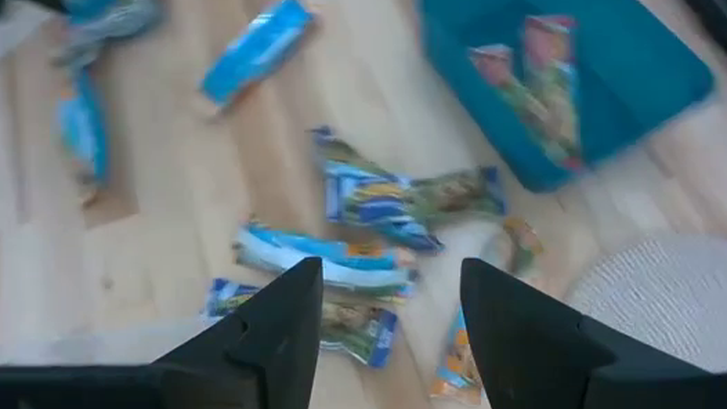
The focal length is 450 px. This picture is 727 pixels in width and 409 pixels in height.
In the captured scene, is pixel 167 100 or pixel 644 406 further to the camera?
pixel 167 100

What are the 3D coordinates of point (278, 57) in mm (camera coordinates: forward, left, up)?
(385, 74, 128)

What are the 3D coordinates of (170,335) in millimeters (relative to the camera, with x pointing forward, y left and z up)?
(322, 140, -95)

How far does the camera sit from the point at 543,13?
1.260ft

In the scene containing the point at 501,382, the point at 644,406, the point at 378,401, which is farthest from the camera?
the point at 378,401

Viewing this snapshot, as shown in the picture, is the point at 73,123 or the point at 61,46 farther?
the point at 61,46

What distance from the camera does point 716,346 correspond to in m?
0.29

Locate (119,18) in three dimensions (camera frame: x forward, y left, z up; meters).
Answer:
(0.399, 0.223, 0.170)

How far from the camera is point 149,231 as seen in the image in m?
0.35

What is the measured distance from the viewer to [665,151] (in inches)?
13.58

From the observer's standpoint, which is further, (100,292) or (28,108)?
(28,108)

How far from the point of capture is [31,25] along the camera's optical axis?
42.6 cm

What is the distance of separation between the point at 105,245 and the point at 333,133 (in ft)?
0.66

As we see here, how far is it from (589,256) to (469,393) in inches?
5.06

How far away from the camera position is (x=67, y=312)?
332mm

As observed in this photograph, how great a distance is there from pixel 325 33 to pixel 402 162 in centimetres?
14.4

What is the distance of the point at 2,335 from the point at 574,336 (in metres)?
0.41

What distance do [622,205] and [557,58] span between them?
0.399 ft

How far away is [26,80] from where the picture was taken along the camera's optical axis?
0.41 m

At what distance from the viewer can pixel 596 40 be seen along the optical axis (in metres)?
0.35

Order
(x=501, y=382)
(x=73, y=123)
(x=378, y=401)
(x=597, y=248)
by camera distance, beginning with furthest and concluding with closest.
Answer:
(x=73, y=123) > (x=597, y=248) > (x=378, y=401) > (x=501, y=382)

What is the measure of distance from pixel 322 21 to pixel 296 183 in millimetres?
159

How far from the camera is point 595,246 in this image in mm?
325
